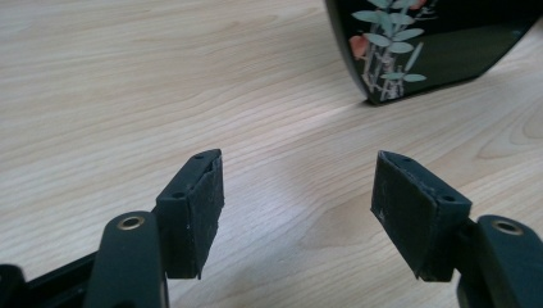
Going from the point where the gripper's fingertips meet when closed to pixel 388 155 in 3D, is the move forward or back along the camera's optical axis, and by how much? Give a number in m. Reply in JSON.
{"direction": "back", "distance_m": 0.019}

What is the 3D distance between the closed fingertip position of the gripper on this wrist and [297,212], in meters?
0.04

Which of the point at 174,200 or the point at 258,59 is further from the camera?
the point at 258,59

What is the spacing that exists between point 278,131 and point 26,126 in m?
0.16

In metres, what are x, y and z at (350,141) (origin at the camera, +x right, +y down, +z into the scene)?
(0.049, -0.008, 0.175)

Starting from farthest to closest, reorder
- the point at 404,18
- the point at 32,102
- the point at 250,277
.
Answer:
the point at 32,102, the point at 404,18, the point at 250,277

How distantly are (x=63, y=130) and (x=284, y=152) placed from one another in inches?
5.46

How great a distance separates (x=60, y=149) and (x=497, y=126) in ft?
0.92

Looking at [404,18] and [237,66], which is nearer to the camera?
[404,18]

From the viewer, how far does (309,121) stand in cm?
18.5

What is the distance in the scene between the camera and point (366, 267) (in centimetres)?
12.5

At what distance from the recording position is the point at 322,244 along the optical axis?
0.13 m

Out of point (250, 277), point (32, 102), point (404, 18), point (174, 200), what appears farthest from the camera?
point (32, 102)

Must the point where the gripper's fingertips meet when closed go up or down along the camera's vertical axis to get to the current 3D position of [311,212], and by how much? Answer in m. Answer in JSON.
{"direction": "down", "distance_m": 0.022}

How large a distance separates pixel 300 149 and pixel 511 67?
8.40 inches

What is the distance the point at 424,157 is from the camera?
0.553ft

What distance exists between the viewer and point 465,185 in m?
0.16

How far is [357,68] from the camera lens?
0.17 m

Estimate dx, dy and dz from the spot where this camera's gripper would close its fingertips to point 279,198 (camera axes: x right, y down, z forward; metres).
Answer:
(-0.005, 0.016, 0.033)

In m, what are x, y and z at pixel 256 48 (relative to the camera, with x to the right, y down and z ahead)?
(-0.013, -0.093, 0.242)

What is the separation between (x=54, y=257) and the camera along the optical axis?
0.12 meters

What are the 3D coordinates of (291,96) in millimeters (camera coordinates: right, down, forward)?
(14, -41, 200)

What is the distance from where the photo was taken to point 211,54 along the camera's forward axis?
0.763 ft

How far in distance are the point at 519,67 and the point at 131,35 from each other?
0.34 metres

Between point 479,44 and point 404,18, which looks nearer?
point 404,18

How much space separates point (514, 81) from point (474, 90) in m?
0.04

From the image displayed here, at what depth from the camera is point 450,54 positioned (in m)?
0.19
